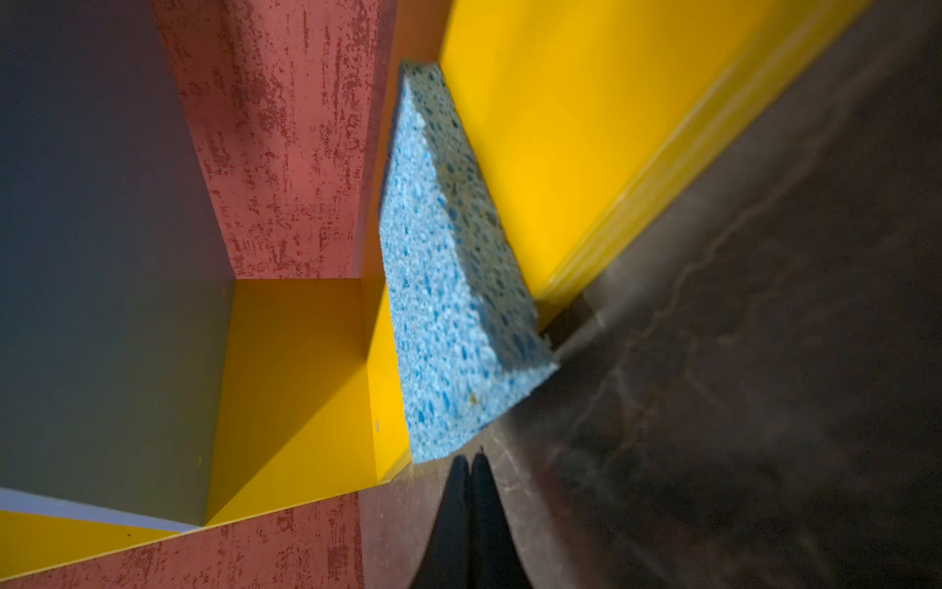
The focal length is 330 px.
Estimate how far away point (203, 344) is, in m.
0.23
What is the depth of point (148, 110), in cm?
17.0
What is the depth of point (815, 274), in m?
0.04
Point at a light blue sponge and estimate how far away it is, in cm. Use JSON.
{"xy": [443, 306], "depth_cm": 8.7}
